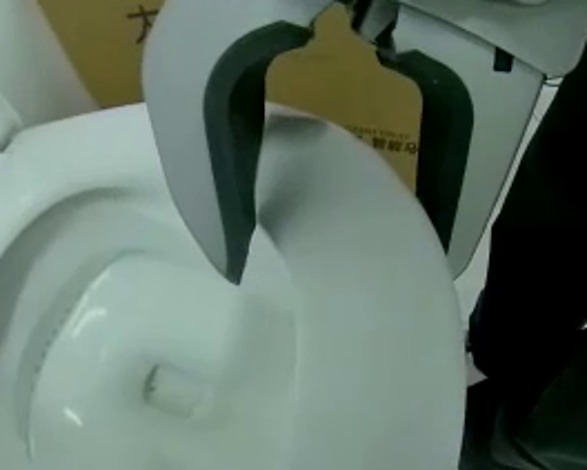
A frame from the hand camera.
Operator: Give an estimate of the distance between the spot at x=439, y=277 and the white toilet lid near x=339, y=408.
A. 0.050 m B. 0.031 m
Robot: A. 0.050 m
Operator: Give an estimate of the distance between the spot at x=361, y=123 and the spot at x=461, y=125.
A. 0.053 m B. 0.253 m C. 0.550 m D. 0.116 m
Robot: C. 0.550 m
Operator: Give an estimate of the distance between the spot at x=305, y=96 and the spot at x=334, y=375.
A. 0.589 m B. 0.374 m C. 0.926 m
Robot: A. 0.589 m
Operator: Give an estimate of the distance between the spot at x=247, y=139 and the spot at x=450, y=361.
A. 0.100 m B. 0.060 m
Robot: A. 0.100 m
